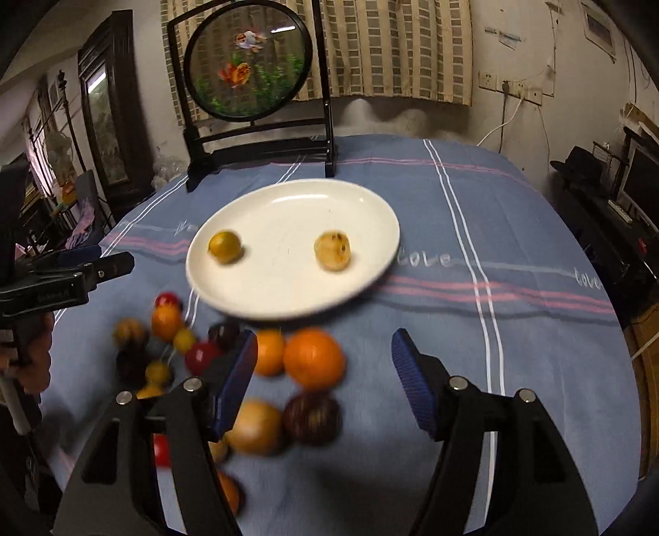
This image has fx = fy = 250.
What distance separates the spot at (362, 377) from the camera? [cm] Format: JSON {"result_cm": 18.6}
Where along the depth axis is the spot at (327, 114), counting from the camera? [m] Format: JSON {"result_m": 0.444}
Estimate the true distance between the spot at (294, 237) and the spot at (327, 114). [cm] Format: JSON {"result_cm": 29.9}
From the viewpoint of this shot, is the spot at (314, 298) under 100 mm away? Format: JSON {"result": false}
